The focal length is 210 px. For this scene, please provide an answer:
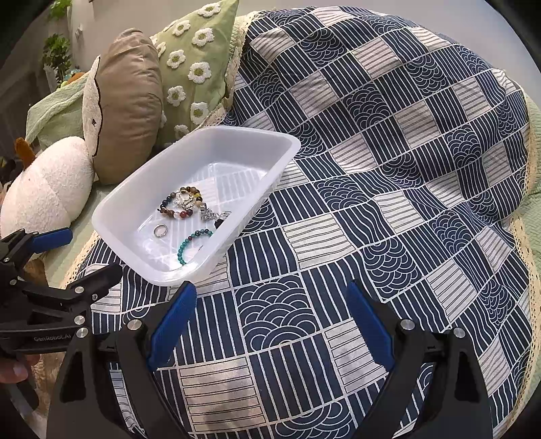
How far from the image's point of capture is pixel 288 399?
13.3 centimetres

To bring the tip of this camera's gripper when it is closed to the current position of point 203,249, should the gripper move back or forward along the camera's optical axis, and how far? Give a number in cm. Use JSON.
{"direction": "forward", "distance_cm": 3.6}

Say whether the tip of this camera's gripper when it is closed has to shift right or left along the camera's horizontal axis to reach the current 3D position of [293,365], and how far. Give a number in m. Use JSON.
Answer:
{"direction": "right", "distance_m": 0.021}

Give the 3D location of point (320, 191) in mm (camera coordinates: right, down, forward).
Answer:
(79, -51, 311)

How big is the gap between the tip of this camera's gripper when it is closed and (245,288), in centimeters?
9.2

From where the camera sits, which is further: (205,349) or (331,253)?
(331,253)

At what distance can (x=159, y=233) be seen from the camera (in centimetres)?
26.8

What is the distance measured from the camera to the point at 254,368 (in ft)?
0.51

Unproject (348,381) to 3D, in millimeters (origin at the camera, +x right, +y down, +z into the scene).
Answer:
(72, 143, 139)

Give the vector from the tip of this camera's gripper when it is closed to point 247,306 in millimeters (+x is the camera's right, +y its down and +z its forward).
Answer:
(-23, 47, 70)

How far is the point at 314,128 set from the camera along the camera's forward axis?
367 mm

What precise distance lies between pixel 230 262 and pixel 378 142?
0.33 meters

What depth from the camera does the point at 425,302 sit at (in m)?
0.18

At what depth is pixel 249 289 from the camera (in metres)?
0.21

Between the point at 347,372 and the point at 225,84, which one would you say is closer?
the point at 347,372

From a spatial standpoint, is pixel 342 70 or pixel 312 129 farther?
pixel 312 129

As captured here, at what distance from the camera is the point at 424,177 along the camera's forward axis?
0.30 metres

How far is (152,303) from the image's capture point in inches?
7.58

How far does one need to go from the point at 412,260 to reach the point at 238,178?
0.964 feet

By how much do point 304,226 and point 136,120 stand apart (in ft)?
1.05

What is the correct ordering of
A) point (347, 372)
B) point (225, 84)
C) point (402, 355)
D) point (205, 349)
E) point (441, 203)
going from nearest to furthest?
1. point (402, 355)
2. point (347, 372)
3. point (205, 349)
4. point (441, 203)
5. point (225, 84)

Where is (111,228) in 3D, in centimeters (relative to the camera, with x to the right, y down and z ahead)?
(-21.8, 0.6, 22.7)

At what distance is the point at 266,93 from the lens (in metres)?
0.37

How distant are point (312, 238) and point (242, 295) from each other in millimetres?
107

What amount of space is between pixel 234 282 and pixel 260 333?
64 mm

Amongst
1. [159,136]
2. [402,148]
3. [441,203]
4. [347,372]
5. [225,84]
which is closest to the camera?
[347,372]

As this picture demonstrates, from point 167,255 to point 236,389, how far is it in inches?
7.12
